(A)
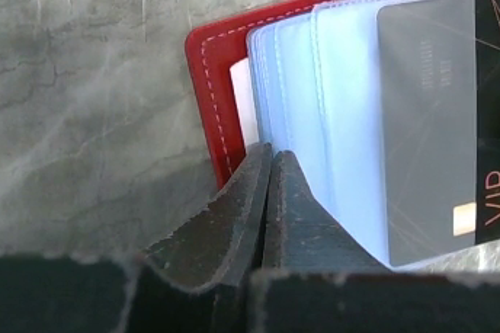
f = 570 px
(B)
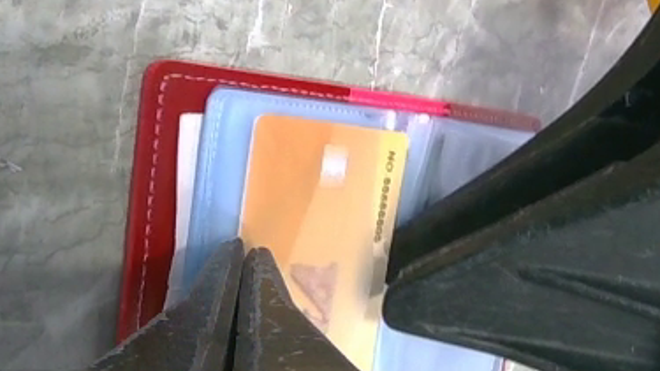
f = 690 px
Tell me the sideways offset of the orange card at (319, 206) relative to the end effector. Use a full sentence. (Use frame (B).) Laterally, the orange card at (319, 206) lies away from the gripper tips by 1.7 cm to the right.
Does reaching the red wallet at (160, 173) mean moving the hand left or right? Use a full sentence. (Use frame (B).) For alignment with the red wallet at (160, 173), the direction of travel is left.
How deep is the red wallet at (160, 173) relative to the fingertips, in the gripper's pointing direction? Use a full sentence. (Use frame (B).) The approach depth from the fingertips to the red wallet at (160, 173) is about 1.1 cm.
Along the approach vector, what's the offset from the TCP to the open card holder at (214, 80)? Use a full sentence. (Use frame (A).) Measured along the approach axis, the fingertips are short of the open card holder at (214, 80) by 1.1 cm.
